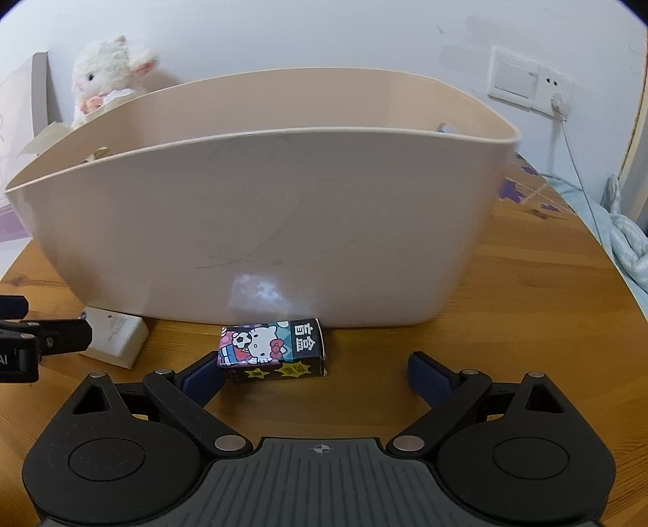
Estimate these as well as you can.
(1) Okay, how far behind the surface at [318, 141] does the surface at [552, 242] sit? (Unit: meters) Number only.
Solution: 0.153
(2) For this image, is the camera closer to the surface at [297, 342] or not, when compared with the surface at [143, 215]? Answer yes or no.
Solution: no
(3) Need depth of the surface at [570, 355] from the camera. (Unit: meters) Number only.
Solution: 0.150
